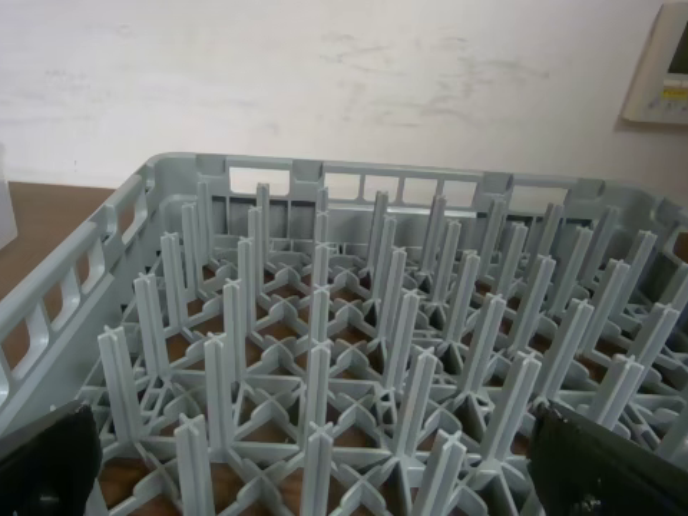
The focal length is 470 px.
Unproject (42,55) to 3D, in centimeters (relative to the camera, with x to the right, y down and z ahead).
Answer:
(-36.1, -24.3, 53.1)

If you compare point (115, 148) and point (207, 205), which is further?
point (115, 148)

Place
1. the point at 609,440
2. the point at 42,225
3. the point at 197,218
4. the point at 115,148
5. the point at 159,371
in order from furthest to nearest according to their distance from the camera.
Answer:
the point at 115,148, the point at 42,225, the point at 197,218, the point at 159,371, the point at 609,440

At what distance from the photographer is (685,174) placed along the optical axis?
60.3 cm

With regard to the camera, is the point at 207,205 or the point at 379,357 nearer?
the point at 379,357

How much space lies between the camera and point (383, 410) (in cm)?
30.0

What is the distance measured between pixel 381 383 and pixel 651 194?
339mm

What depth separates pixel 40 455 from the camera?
72 millimetres

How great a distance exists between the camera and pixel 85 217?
528 millimetres

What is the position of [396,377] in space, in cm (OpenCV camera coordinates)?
(3.4, 7.9, 31.1)

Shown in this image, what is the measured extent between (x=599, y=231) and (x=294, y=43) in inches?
15.17

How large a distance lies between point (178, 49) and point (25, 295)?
399 millimetres

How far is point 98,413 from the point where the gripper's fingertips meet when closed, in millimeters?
236

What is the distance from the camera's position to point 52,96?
554 mm

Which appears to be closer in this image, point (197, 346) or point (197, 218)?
point (197, 346)

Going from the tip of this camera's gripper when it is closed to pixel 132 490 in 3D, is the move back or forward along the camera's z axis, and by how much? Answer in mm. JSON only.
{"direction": "forward", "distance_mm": 147}

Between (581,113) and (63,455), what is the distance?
2.046 feet

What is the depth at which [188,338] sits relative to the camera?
0.345 metres

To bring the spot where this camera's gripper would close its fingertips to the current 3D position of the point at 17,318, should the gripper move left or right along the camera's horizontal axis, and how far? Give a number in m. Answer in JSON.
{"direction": "left", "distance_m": 0.158}

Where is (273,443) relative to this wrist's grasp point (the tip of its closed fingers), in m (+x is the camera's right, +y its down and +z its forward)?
(-0.036, 0.074, 0.175)

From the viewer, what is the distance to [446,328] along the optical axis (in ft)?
1.205

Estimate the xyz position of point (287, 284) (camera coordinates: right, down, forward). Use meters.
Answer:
(-0.053, 0.025, 0.429)

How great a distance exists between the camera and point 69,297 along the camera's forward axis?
276mm

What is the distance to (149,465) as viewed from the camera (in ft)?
0.827

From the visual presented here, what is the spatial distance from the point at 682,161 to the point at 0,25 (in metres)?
0.837

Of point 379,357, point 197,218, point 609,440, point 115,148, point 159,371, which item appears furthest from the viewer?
point 115,148

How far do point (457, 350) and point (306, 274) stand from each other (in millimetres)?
161
